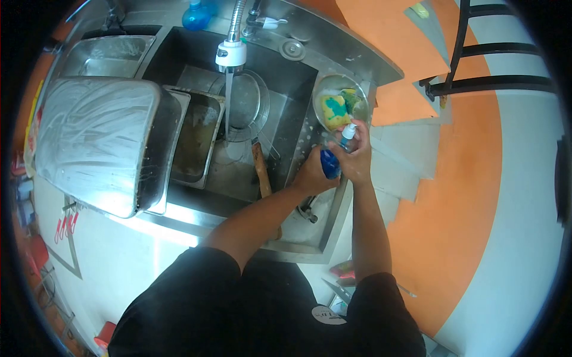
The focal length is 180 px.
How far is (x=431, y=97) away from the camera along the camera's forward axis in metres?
0.50

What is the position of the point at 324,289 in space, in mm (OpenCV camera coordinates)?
(332, 1052, 1533)

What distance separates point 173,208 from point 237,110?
37.6 cm

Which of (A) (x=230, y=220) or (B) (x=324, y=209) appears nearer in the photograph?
(A) (x=230, y=220)

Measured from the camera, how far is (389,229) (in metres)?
1.57

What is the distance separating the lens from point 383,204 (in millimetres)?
1497

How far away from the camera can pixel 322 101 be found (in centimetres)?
48.8

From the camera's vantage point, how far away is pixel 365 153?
1.267 feet

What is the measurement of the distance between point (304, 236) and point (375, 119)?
30.10 inches

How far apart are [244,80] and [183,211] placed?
47.3cm

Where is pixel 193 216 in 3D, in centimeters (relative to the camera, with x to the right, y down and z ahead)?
(-25.9, 9.4, 43.3)

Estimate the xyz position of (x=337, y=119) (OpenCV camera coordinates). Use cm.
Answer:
(13.7, -18.1, 49.7)

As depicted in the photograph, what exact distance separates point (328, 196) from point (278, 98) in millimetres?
499

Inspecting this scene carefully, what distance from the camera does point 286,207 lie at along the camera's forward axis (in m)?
0.40

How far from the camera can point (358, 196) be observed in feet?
1.33

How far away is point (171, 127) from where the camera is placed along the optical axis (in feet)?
1.14

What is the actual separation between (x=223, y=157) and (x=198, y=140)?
0.13m

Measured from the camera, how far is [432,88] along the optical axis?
47.8cm

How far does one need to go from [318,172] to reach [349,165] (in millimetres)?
96

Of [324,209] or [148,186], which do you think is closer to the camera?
[148,186]
